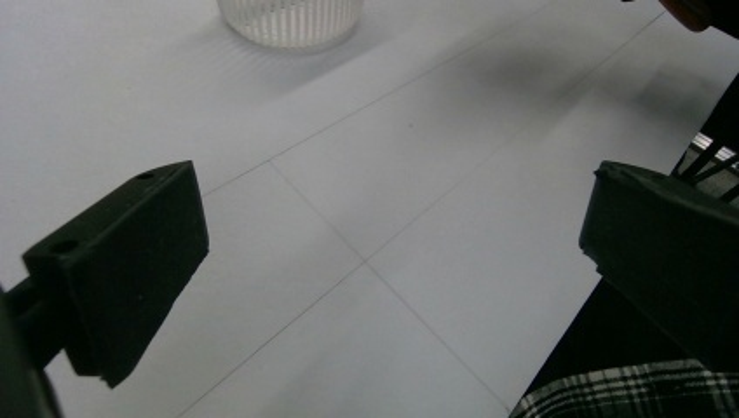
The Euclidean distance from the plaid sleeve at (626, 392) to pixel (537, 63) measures 28.7 cm.
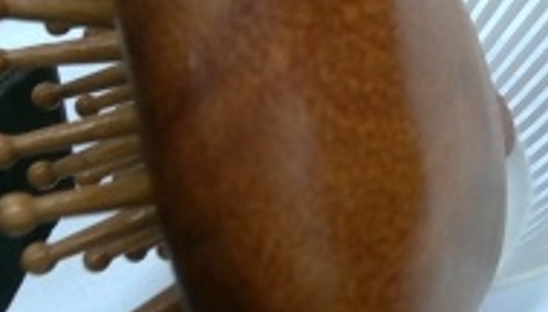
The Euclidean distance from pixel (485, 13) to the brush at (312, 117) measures 20.8 cm.
